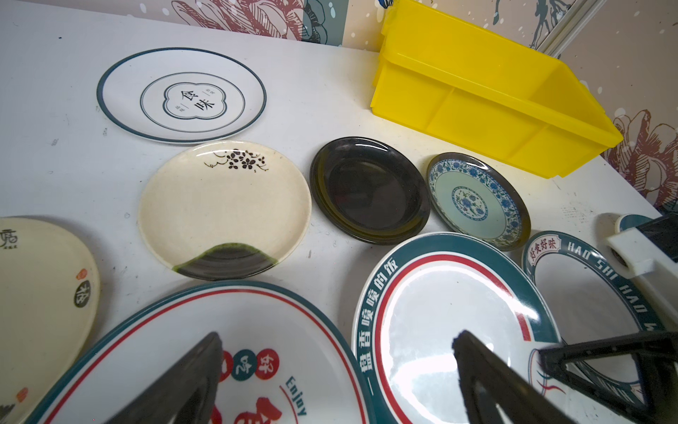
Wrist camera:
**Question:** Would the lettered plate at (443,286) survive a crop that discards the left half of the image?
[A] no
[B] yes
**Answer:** B

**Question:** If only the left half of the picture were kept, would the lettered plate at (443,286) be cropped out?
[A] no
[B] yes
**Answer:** B

